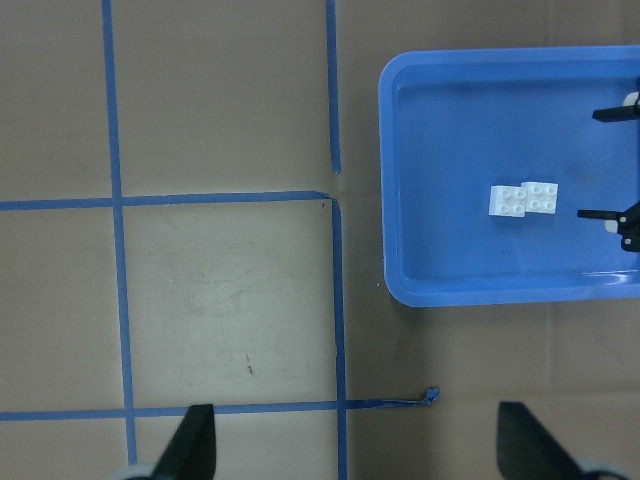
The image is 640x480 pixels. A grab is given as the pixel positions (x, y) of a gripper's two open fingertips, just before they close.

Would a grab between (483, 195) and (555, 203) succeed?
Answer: No

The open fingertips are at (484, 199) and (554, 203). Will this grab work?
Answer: No

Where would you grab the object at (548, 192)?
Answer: [[518, 226], [520, 173]]

